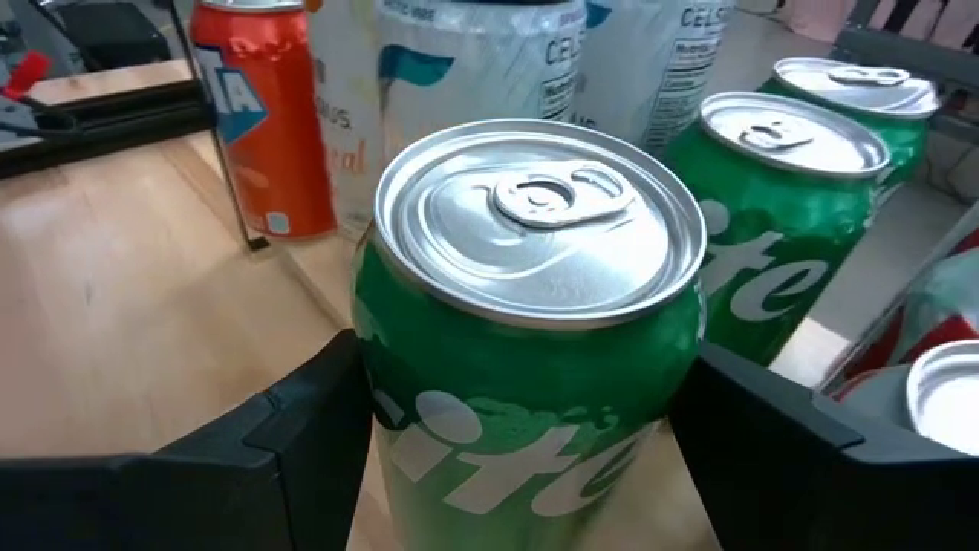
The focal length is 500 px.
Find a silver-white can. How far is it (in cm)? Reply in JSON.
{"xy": [478, 60], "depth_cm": 11.5}
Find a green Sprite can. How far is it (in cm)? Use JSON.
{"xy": [776, 161], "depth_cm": 13.3}
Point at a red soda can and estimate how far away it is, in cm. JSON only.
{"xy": [253, 55], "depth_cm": 20.7}
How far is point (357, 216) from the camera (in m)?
0.21
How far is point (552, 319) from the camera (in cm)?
6.7
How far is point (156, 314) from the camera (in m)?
0.29
